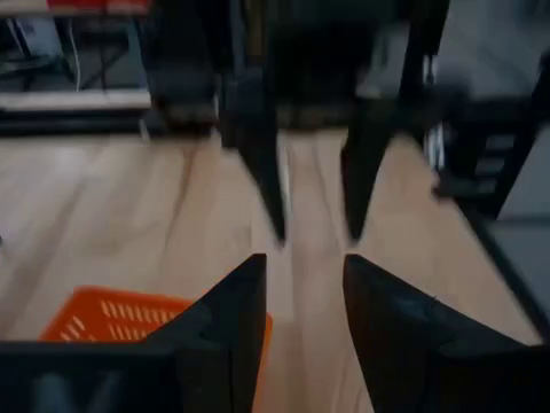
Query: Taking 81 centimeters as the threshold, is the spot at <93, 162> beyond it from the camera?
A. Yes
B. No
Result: B
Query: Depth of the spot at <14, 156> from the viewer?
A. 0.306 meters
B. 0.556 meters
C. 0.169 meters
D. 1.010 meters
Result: B
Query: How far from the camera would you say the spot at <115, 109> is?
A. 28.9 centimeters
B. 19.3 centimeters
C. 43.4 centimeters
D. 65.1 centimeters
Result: D
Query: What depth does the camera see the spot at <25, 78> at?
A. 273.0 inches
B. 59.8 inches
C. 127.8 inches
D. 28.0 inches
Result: C
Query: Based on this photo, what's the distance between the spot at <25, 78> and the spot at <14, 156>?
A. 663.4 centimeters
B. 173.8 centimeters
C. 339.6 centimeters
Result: C
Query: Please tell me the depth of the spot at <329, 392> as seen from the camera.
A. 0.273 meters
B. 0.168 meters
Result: A
